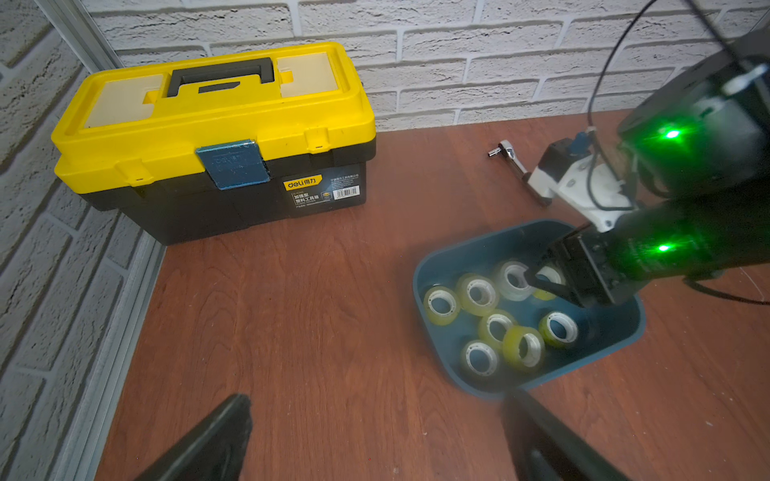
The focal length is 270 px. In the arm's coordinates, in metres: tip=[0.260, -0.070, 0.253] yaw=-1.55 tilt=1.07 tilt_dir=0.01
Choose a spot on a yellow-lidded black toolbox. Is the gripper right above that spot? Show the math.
Yellow-lidded black toolbox: at (215, 146)
Spot straight below the gripper: (378, 430)
Error right in the image ≈ -0.189 m
Error up in the image ≈ 0.257 m
Image right, in the arm's axes = (cos(yaw), sin(yaw)) = (cos(-1.55), sin(-1.55)) = (0.021, -1.000)
Image up, in the arm's axes = (-sin(yaw), cos(yaw)) = (1.000, 0.021)
Move = error right · image right + error up · image up = -0.189 · (0.021, -1.000) + 0.257 · (1.000, 0.021) = (0.253, 0.194) m
Goal = tip + move = (0.260, -0.070) + (0.253, 0.194) = (0.513, 0.124) m
Length of the move = √(0.253² + 0.194²) = 0.319 m
Lined up (within 0.02 m)? 0.319 ≥ 0.02, so no
